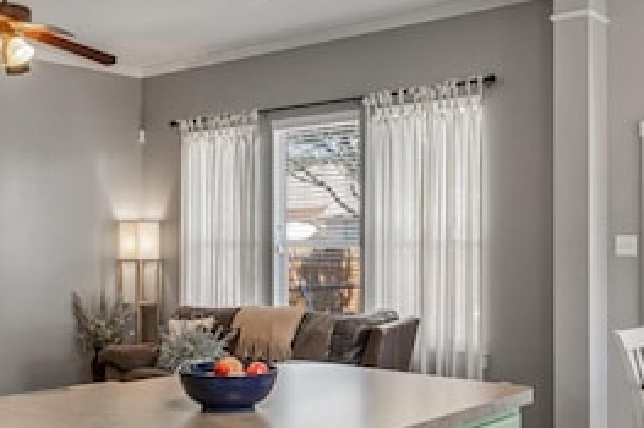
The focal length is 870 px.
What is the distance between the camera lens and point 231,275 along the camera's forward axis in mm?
7135

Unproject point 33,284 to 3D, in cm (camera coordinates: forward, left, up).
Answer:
(684, 233, -57)

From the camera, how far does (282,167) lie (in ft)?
23.1

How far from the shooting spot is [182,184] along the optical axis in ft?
24.7

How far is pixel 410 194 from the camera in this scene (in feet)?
20.3

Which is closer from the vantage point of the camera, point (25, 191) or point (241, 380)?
point (241, 380)

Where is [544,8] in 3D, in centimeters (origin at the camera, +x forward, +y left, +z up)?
(565, -140, 130)

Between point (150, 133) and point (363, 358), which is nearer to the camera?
point (363, 358)

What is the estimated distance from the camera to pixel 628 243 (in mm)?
5255

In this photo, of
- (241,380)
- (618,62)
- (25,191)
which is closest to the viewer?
(241,380)

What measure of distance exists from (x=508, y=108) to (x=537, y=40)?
1.52 feet

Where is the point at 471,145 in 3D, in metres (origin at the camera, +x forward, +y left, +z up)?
(5.90, -0.99, 0.45)

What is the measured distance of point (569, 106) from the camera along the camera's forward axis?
5301 mm

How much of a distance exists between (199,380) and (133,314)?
17.6 feet

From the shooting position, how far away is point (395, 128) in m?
6.27

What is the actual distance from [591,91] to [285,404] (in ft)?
11.6

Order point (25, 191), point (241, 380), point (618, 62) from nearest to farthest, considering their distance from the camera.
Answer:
point (241, 380)
point (618, 62)
point (25, 191)

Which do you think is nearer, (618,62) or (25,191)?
(618,62)

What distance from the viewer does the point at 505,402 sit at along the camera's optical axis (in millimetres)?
2467

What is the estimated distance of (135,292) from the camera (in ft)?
24.8

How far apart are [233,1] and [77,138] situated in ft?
7.17

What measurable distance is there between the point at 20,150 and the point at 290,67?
2254mm

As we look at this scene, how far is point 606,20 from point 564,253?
4.64 ft
